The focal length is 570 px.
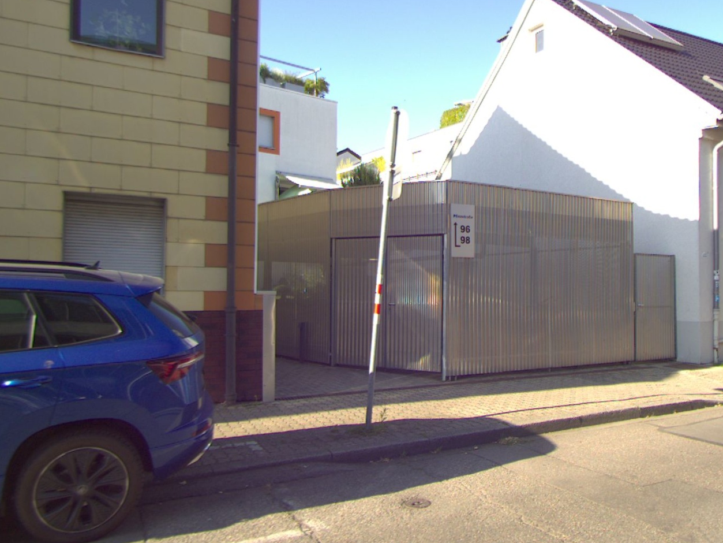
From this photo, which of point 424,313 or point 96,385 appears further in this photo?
point 424,313

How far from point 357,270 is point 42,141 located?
15.4 ft

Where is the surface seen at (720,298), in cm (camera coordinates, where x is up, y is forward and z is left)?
(-54, 1090, -729)

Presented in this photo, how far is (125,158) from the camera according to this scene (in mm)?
6686

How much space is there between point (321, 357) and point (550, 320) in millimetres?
4034

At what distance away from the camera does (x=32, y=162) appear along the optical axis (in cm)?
629

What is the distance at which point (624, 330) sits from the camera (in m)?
10.4

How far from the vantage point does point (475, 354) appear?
29.2ft

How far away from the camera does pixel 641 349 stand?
1063 centimetres

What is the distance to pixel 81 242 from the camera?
265 inches

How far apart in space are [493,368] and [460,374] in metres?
0.61

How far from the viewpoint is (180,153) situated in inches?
271

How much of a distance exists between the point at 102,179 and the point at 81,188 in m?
0.23

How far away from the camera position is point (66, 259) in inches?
262

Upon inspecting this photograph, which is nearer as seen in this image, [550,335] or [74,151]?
[74,151]

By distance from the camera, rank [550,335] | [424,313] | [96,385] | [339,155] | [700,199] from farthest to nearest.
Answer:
[339,155] > [700,199] > [550,335] > [424,313] > [96,385]

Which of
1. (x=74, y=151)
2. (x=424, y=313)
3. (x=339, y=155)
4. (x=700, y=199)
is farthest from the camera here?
(x=339, y=155)

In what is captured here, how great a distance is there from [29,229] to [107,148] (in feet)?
3.74

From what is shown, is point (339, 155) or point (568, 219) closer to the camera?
point (568, 219)

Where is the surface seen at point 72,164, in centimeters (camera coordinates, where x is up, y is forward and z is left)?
(111, 645, 308)

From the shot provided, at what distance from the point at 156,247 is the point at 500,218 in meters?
5.16

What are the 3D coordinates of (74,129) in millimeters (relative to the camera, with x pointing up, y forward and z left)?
(1472, 6462, 3076)

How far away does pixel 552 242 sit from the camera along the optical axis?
962 cm
